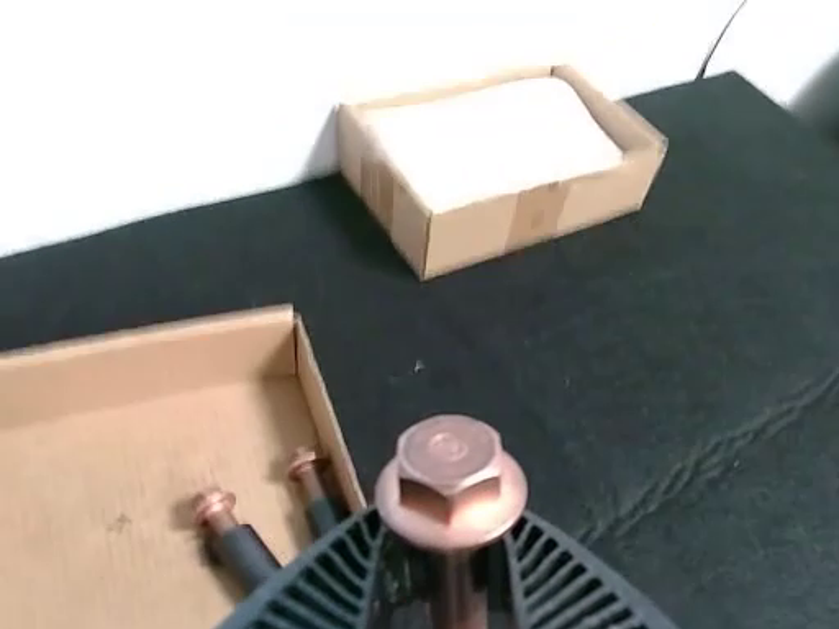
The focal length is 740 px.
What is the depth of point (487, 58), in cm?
48.7
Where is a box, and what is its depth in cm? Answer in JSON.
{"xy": [446, 241], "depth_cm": 42.1}
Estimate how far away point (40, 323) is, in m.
0.360
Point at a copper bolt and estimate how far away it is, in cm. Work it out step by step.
Pixel: (213, 506)
Opposite edges: (216, 487), (216, 533)
Size in pixels = 533 - 487 = 46 px
Physical size ≈ 1.9 cm
Distance = focal length × physical size / size in pixels = 740 × 1.9 / 46 = 30.6 cm
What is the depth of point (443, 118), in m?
0.466
